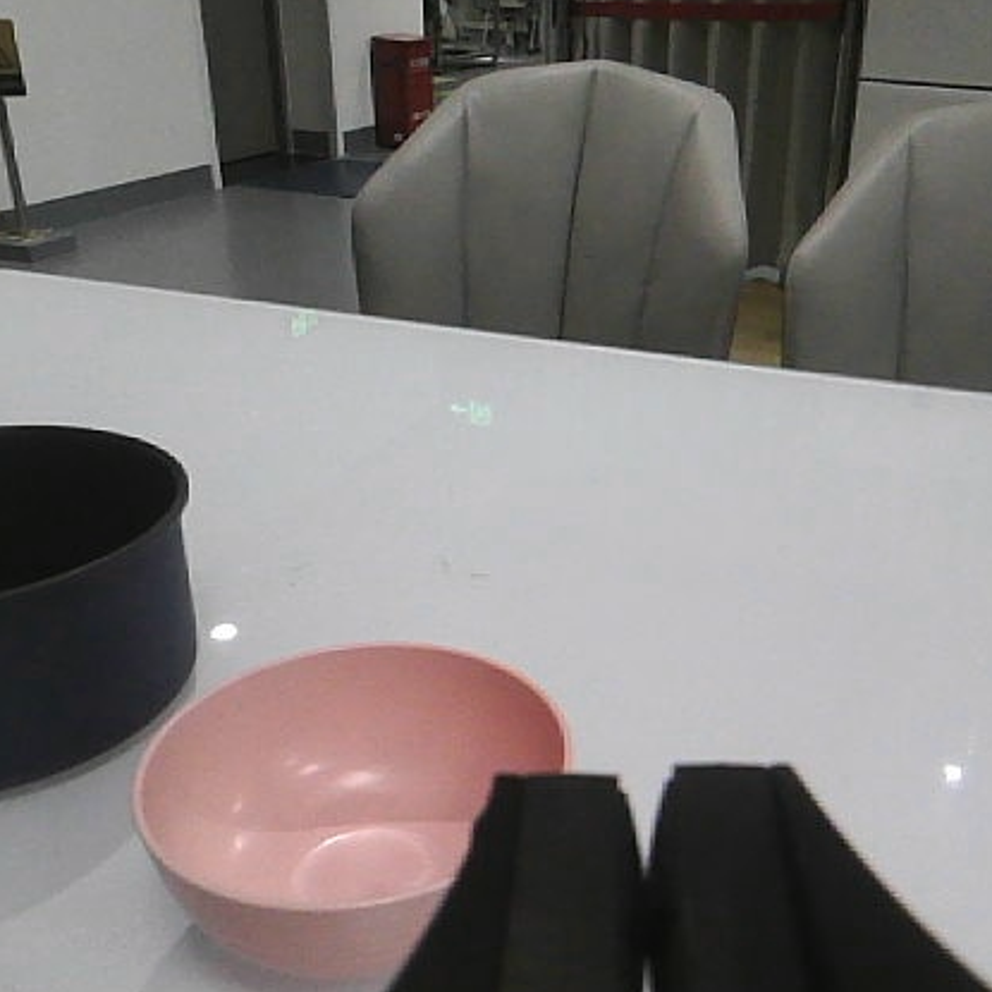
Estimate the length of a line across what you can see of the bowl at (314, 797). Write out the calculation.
Real span ~ 12.9 cm
Opposite edges: (207, 933), (448, 649)
Span in pixels = sqrt((448 - 207)**2 + (933 - 649)**2) = 372 px
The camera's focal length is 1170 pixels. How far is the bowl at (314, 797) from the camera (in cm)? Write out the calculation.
Distance = focal length * real span / span in pixels = 1170 * 12.9 / 372 = 40.6 cm
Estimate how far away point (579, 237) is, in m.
1.41
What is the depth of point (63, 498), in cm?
55.1
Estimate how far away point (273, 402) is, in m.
0.82
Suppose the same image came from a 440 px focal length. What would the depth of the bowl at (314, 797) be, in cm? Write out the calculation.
Distance = focal length * real span / span in pixels = 440 * 12.9 / 372 = 15.3 cm
